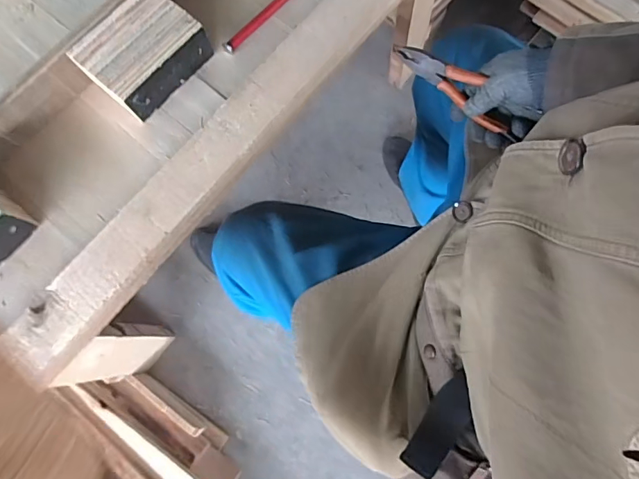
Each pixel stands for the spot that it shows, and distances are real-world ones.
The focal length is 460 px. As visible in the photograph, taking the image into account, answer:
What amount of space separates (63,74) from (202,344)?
69.3 centimetres

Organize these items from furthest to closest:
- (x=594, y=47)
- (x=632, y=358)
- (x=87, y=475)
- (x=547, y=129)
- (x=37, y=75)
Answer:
(x=37, y=75) → (x=594, y=47) → (x=87, y=475) → (x=547, y=129) → (x=632, y=358)

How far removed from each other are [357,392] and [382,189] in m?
0.69

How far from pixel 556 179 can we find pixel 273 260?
0.36m

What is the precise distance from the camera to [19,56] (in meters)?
0.55

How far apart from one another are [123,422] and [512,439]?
0.95 metres

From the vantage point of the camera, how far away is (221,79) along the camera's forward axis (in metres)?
0.53

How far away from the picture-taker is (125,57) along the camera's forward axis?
0.48 metres

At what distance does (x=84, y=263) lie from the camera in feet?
1.58

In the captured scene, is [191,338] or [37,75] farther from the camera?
[191,338]

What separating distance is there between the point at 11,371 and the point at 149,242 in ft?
0.63

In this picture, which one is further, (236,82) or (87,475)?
(236,82)

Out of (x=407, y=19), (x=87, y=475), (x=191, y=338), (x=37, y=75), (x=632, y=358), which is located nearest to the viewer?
(x=632, y=358)

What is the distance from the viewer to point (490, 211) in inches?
11.42

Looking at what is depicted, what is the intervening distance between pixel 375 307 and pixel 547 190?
0.788ft

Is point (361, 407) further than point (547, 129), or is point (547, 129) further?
point (361, 407)

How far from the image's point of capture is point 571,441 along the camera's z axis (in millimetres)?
206

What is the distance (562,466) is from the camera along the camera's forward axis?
203 mm

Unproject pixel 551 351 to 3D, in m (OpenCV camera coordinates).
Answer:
(0.111, 0.052, 0.224)

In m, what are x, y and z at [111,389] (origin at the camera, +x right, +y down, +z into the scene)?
(-0.424, 0.298, 1.006)

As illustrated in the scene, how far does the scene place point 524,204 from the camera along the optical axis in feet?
0.89

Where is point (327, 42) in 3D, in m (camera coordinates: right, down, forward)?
(0.009, -0.233, 0.516)

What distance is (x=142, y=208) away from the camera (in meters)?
0.49
